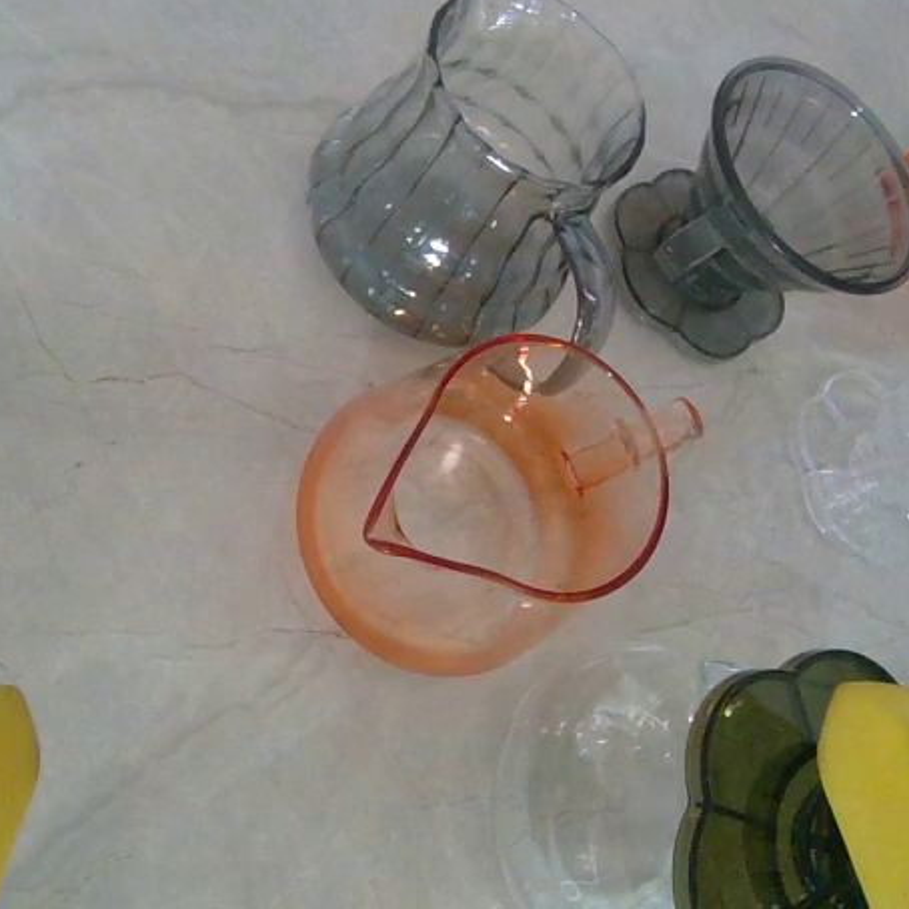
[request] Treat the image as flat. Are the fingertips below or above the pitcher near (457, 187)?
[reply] Below.
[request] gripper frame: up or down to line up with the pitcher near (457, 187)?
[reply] Up.
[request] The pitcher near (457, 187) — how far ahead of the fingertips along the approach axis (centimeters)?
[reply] 18.4 centimeters.
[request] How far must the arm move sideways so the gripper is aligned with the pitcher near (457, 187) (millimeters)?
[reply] Right: 11 millimeters.
